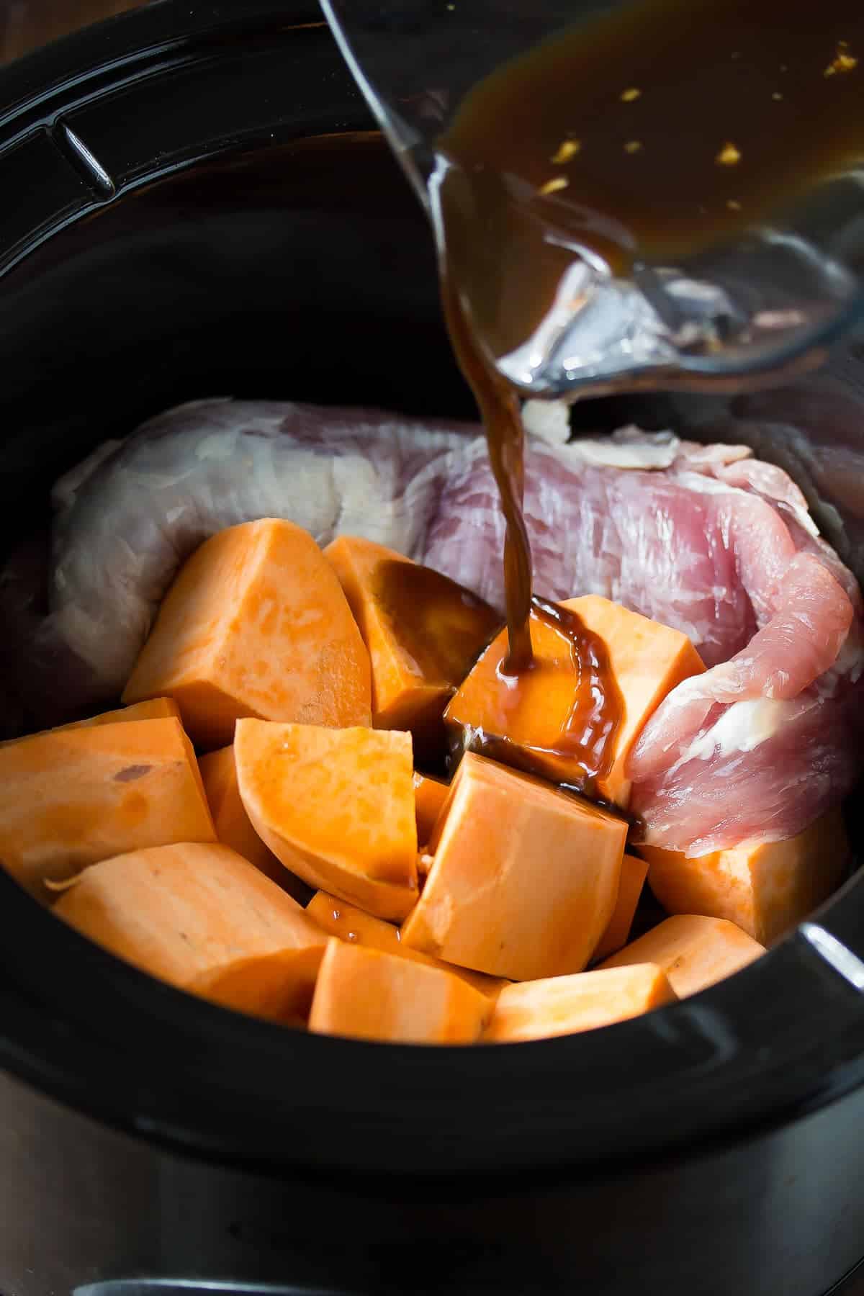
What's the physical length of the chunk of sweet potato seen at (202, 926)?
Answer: 60 mm.
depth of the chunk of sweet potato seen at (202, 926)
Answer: 471 mm.
